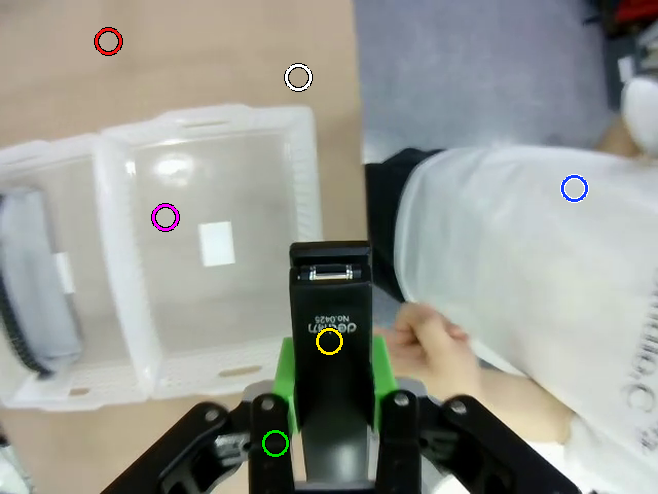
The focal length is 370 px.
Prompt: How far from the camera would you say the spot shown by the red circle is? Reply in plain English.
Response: It's 33.4 cm away.

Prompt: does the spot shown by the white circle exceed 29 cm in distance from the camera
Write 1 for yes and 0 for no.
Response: 1

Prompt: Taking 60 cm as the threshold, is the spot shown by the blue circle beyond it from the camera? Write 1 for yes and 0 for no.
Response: 0

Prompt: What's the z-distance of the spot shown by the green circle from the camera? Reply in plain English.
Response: Looks like 9.4 cm.

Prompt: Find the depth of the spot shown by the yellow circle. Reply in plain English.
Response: The spot shown by the yellow circle sits about 12.8 cm away.

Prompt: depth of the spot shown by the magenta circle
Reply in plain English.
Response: 39.5 cm or so.

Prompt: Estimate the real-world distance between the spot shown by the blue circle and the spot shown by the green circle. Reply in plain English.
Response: ~38.8 cm

